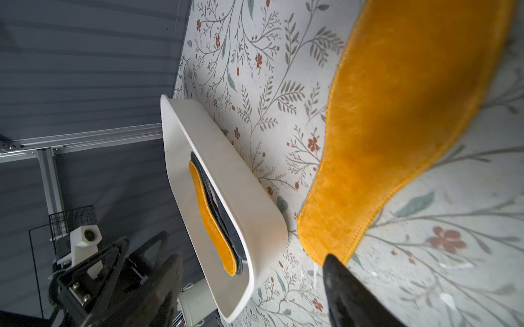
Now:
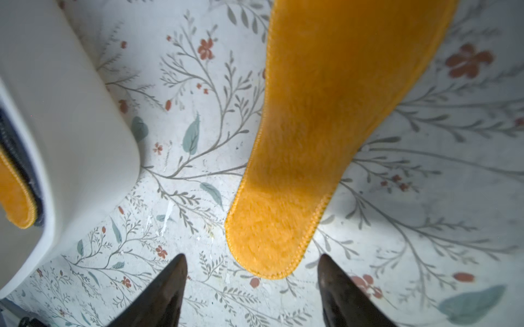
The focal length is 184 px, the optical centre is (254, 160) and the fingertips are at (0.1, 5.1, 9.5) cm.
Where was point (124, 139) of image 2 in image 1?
[275, 214]
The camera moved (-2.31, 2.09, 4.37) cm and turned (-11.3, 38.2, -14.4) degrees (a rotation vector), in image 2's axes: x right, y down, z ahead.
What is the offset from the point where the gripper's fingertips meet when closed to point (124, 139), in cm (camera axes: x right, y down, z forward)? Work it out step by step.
In image 1: (275, 214)
Lens distortion: small, but non-square pixels can throw off triangulation
Depth ≈ 14.8 cm
Right of the camera = (x − centre x) × depth / focal length = (124 − 254) × 14.8 / 184 = -10.5 cm
Down from the camera = (y − centre y) × depth / focal length = (139 − 160) × 14.8 / 184 = -1.7 cm
Offset = (right, down, depth) − fingertips = (-10.5, -1.7, 14.8) − (0.1, 5.1, 9.5) = (-10.6, -6.8, 5.3) cm
Is that point where the fingertips would close? no
